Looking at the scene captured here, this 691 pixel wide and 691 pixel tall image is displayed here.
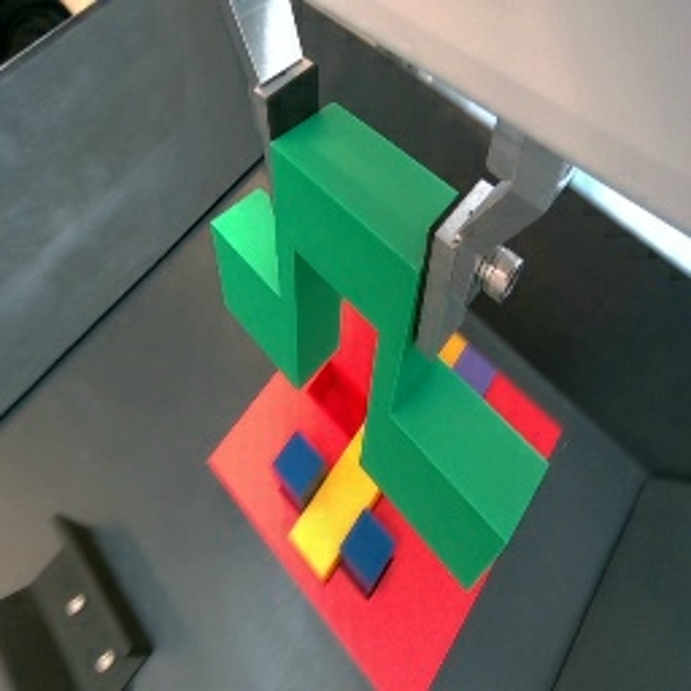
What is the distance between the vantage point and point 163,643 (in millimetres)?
381

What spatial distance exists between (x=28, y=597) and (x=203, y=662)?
0.566 ft

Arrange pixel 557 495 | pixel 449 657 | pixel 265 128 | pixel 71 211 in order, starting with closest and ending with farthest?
pixel 265 128
pixel 449 657
pixel 557 495
pixel 71 211

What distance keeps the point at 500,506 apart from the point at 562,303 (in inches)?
12.11

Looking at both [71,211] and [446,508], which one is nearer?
[446,508]

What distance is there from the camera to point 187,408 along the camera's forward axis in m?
0.461

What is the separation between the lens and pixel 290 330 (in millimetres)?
195

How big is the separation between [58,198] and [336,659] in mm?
471

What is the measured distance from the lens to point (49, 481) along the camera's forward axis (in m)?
0.437

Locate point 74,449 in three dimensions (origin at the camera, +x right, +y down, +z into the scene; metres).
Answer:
(-0.283, 0.084, 0.449)

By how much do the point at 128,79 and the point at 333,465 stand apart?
421mm

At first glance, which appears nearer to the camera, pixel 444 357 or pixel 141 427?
pixel 444 357

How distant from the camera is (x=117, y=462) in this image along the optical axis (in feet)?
1.450

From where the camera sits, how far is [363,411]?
1.333ft

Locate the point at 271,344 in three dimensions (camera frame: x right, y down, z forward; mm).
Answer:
(-34, 0, 217)

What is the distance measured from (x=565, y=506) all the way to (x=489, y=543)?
32.0cm

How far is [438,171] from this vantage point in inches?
17.45

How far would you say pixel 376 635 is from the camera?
0.329m

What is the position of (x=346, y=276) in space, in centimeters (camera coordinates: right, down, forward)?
(0.3, -1.7, 14.3)

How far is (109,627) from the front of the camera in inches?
13.53

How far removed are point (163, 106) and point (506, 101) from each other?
547mm

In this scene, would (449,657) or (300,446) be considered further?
(449,657)

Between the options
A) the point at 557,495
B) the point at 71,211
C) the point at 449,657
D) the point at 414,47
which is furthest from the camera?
the point at 71,211
